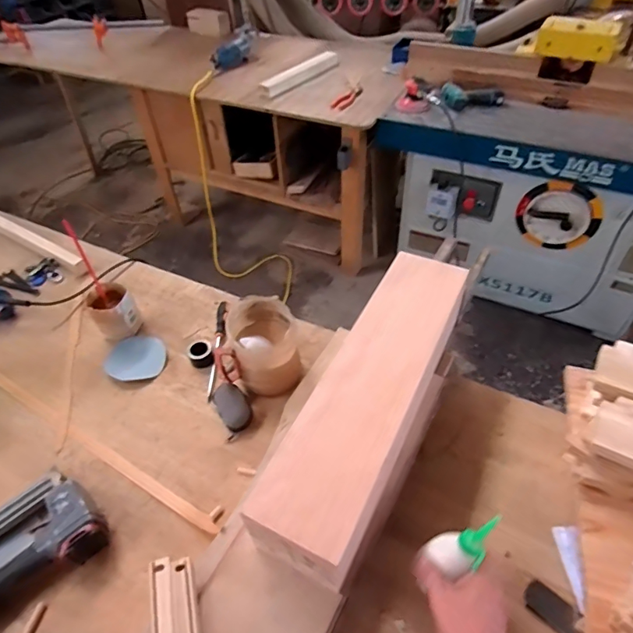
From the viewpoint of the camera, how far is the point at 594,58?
1.372 m

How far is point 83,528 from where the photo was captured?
60.6cm

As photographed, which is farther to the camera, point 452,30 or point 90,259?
point 452,30

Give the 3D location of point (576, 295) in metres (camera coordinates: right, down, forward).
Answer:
(0.910, -0.072, 1.596)

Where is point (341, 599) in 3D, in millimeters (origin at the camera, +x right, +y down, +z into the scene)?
(30, 332, 534)

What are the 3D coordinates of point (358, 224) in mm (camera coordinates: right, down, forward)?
(177, -385, 1903)

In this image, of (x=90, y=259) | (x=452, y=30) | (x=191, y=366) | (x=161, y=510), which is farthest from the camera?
(x=452, y=30)

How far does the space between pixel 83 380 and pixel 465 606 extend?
2.290ft

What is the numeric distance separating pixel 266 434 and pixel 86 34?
216.8 centimetres

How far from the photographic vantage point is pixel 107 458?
734 mm

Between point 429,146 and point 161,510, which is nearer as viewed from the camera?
point 161,510

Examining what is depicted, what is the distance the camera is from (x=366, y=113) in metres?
1.557

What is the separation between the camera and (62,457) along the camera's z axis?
2.396 ft

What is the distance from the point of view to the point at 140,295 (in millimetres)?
1004

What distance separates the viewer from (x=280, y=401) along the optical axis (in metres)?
0.807

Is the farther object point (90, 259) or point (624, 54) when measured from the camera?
point (624, 54)

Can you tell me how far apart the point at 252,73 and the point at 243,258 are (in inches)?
30.47

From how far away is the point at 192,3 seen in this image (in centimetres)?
210.3

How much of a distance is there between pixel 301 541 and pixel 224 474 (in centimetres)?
26.9

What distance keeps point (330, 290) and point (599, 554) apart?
1.528m

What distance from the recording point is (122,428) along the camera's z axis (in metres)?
0.767

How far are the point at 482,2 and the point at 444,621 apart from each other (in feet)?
8.724

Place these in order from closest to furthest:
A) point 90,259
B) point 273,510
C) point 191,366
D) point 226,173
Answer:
1. point 273,510
2. point 191,366
3. point 90,259
4. point 226,173
